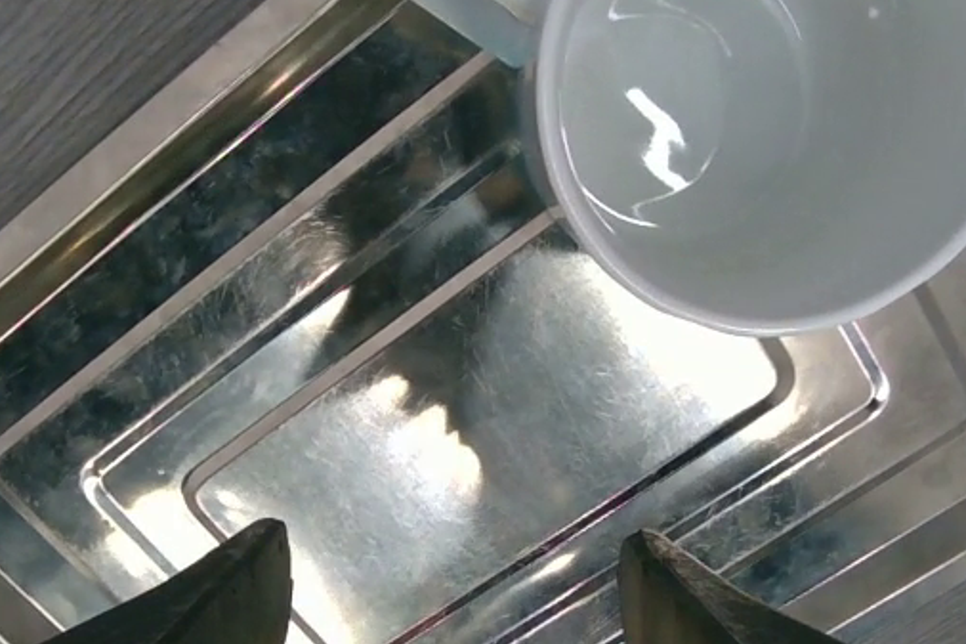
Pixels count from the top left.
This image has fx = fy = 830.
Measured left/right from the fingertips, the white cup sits 88 millimeters to the right.
